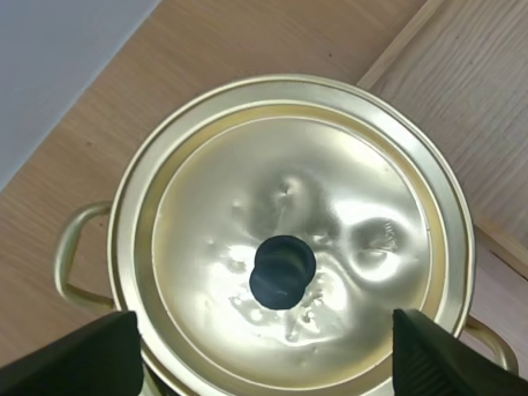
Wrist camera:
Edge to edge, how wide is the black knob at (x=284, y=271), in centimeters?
2.4 cm
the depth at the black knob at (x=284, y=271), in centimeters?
18.1 cm
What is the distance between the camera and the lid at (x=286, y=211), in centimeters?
20.4 cm
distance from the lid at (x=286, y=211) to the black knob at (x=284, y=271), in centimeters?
3.3 cm
